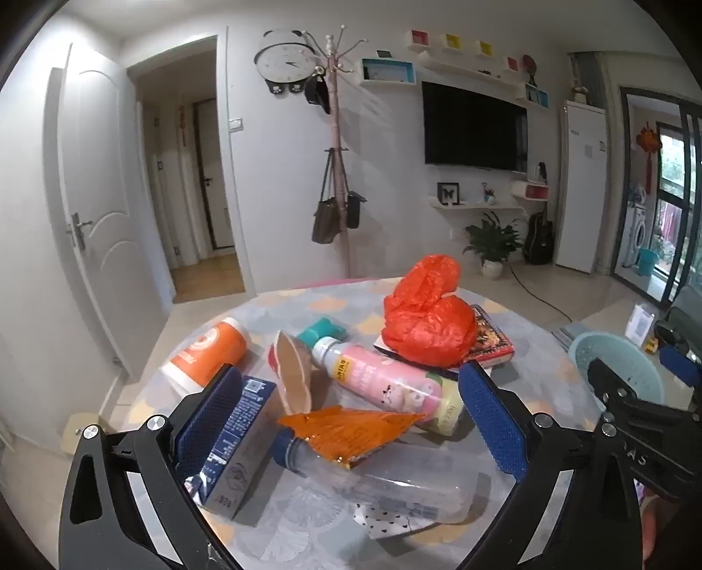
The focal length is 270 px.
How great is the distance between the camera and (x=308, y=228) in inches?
70.23

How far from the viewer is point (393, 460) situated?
0.518ft

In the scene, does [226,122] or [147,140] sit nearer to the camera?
[226,122]

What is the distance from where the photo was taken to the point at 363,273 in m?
2.054

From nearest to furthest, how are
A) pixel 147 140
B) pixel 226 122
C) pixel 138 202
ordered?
pixel 226 122, pixel 138 202, pixel 147 140

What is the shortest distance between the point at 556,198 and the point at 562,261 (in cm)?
66.0

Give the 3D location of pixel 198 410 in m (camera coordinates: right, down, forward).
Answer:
(-0.049, 0.038, 0.072)

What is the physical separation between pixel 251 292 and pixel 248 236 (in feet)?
1.406

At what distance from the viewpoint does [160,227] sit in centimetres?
254.5

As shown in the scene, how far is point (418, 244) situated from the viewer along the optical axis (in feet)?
6.642

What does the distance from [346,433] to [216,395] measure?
12.1 centimetres

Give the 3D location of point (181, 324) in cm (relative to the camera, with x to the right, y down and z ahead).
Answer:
(-129.3, 24.9, 177.4)

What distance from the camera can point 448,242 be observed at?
6.780ft

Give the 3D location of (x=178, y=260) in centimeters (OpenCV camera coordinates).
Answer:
(-214.2, -38.9, 287.0)

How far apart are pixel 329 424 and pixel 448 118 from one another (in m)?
2.025

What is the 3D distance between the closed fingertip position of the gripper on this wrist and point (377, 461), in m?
0.088

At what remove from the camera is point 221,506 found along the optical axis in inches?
5.61

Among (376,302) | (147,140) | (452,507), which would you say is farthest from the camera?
(147,140)

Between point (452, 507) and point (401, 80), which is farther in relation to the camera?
point (401, 80)

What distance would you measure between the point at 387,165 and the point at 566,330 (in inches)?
58.26

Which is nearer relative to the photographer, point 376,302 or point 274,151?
point 376,302

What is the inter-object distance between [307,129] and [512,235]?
1.676 meters

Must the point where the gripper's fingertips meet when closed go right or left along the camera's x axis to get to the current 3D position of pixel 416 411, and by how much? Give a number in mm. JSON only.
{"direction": "right", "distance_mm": 58}

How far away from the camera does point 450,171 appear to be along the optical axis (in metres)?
1.794

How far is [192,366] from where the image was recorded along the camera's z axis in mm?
265

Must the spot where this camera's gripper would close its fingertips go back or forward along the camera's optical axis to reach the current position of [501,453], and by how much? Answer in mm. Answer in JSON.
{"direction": "back", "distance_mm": 65}

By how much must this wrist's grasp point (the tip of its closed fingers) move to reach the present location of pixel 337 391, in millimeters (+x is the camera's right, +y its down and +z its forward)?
(-15, 77, 158)
